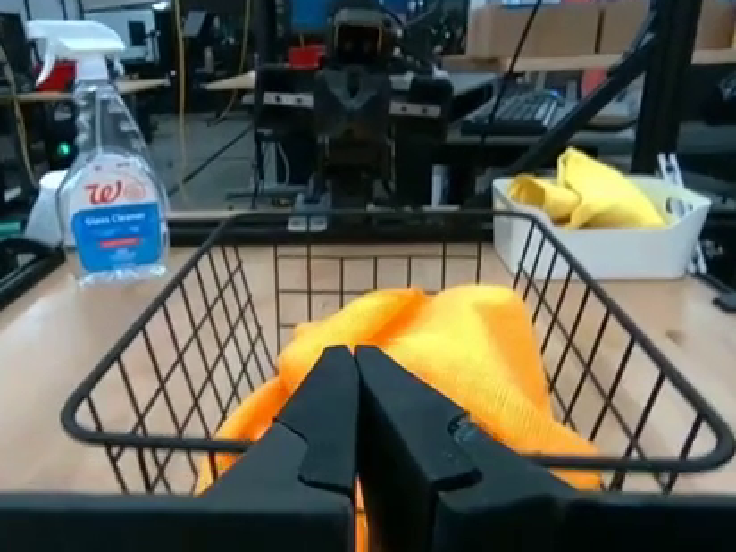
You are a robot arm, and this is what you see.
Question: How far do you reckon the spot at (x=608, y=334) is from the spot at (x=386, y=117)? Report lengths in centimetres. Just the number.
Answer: 28.0

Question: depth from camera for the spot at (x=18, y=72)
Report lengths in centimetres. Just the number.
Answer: 425.4

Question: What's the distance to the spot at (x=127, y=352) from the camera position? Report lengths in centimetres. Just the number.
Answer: 50.1

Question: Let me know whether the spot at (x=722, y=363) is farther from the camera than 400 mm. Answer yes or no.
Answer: Yes

